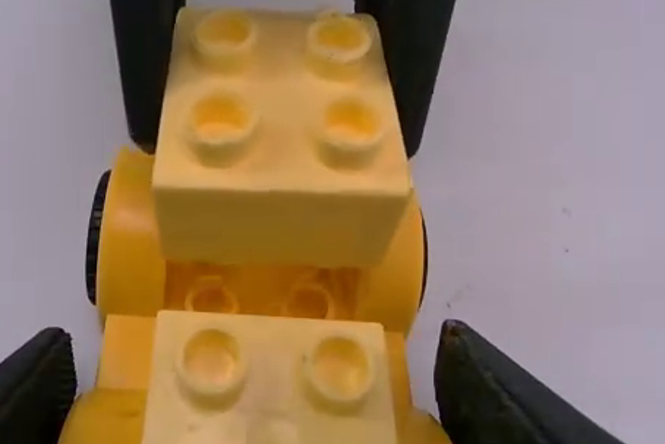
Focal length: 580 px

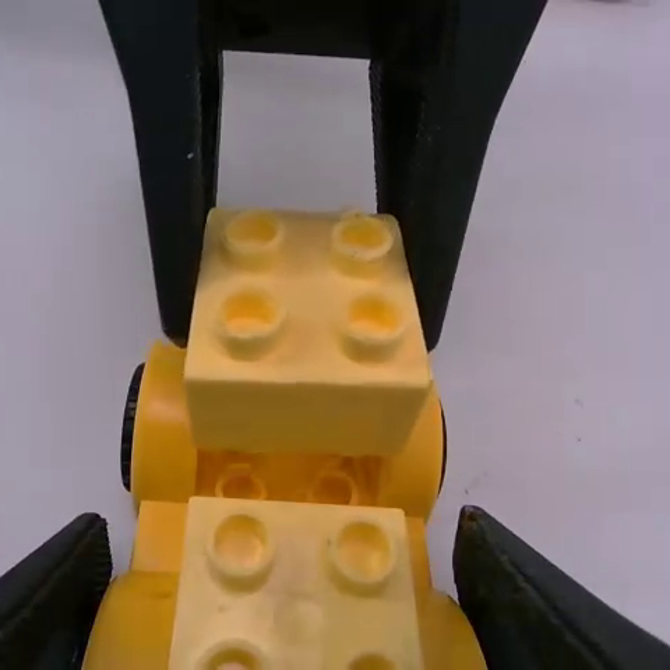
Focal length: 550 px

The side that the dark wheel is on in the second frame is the left.
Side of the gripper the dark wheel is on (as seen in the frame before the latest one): left
